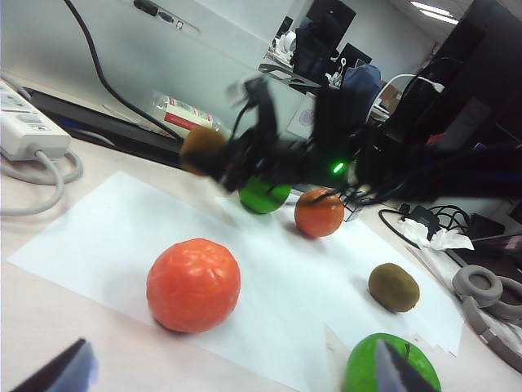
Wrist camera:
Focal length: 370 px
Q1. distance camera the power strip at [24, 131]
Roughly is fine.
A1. around 364 millimetres

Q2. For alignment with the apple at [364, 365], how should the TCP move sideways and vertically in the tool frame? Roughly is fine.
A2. right: 91 millimetres, then down: 205 millimetres

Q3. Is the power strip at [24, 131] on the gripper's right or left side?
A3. left

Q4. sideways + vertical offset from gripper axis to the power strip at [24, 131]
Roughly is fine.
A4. left: 231 millimetres, then down: 41 millimetres

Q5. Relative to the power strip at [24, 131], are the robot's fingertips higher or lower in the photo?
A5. lower

